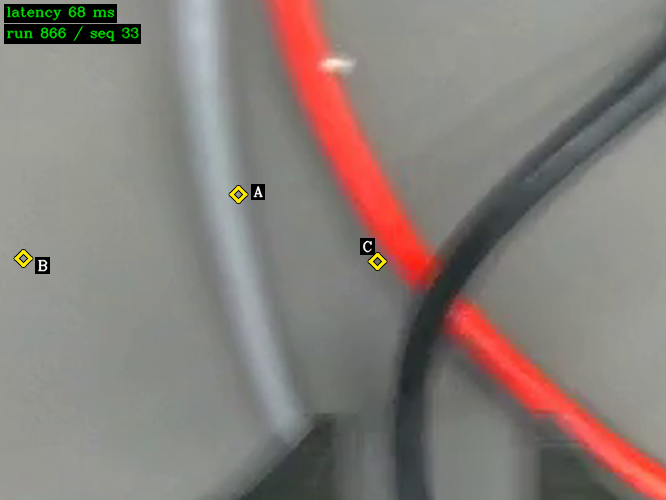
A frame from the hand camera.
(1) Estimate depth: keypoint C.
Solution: 16.5 centimeters
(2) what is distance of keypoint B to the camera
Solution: 17.9 centimeters
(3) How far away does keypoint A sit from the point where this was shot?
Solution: 16.7 centimeters
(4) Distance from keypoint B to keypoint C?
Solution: 6.4 centimeters
